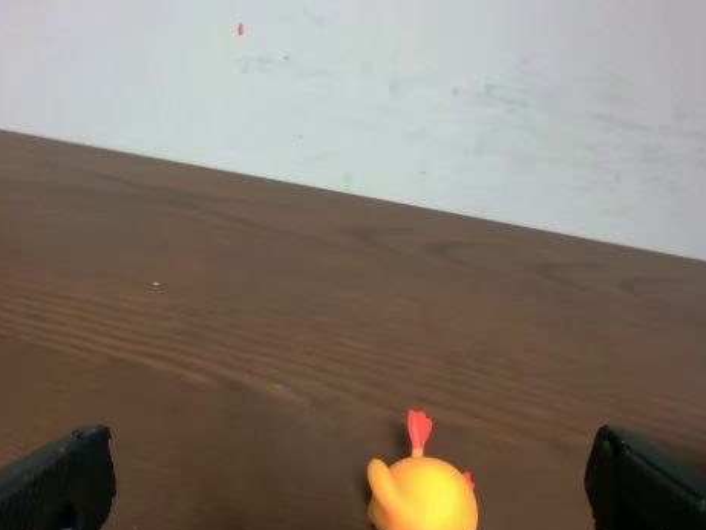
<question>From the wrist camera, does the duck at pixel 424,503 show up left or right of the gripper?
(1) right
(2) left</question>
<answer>1</answer>
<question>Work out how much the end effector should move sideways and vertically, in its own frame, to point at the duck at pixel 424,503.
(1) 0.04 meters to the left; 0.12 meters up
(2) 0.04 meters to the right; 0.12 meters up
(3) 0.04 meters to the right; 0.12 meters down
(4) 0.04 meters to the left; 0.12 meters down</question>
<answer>3</answer>
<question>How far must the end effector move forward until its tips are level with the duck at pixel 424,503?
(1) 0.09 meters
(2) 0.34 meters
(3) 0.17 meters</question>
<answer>1</answer>
